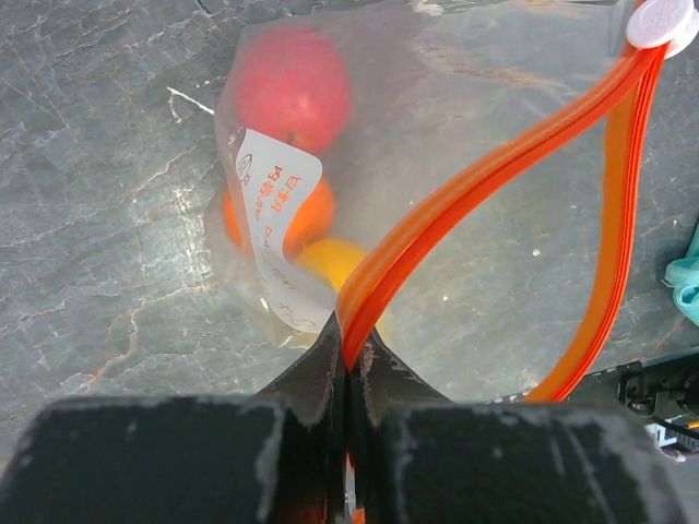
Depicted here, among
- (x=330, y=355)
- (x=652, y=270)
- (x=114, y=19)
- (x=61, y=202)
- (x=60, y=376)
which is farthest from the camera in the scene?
(x=652, y=270)

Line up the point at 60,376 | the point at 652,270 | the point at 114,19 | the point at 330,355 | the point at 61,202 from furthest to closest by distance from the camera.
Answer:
the point at 652,270
the point at 60,376
the point at 61,202
the point at 114,19
the point at 330,355

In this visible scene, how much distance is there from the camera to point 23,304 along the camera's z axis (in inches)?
12.72

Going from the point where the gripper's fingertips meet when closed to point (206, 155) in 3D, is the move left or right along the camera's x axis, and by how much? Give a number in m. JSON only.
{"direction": "left", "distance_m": 0.111}

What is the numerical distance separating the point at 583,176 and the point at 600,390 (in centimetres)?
24.1

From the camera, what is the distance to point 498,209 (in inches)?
15.08

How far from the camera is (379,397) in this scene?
0.076m

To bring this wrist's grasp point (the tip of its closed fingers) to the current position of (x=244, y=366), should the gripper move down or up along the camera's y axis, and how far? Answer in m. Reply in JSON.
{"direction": "down", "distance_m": 0.073}

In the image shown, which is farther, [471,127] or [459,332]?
[459,332]

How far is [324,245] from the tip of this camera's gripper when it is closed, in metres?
0.195

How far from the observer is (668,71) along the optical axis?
382 millimetres

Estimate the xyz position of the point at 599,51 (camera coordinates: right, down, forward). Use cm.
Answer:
(20.8, -17.9, 36.1)

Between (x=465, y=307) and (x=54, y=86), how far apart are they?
370 mm

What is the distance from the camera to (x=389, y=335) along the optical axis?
1.291 feet

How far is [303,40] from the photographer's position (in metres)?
0.312

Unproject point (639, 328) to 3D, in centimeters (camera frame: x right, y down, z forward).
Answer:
(30.5, 7.2, 45.4)

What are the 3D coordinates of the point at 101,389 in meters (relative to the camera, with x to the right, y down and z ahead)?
(-0.213, 0.107, 0.353)

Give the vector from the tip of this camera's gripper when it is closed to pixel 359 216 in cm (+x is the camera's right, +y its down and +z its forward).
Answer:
(0.5, -5.6, 20.5)

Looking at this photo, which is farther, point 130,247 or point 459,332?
point 459,332

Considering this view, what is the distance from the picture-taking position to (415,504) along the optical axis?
29 mm

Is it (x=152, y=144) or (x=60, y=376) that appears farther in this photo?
(x=60, y=376)

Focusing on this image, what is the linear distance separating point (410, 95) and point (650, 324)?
36.0cm

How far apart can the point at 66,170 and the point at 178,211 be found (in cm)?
8.1

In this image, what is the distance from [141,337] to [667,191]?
0.506 meters

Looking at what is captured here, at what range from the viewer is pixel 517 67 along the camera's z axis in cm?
35.2

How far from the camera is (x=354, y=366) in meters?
0.096

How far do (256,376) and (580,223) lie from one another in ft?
1.096
